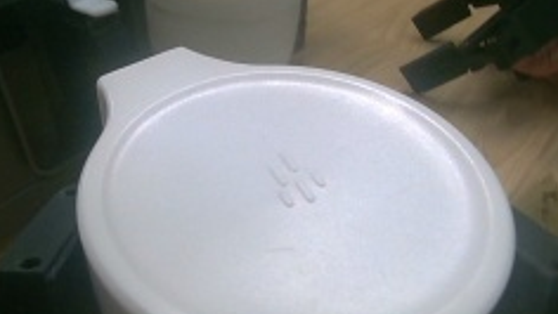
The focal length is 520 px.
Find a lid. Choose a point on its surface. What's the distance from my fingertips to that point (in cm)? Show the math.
Where the fingertips would meet: at (270, 213), depth: about 11.4 cm
Lid: at (294, 220), depth: about 7.2 cm
Ahead = object depth - fingertip depth = 7.2 - 11.4 = -4.2 cm
Right of the fingertips: about 0.0 cm
Down from the fingertips: about -0.2 cm
Total distance = sqrt(ahead^2 + right^2 + down^2) = sqrt((-4.2)^2 + 0.0^2 + (-0.2)^2) = 4.2 cm
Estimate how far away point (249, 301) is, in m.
0.063
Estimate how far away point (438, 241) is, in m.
0.070
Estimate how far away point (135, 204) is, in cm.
7.4
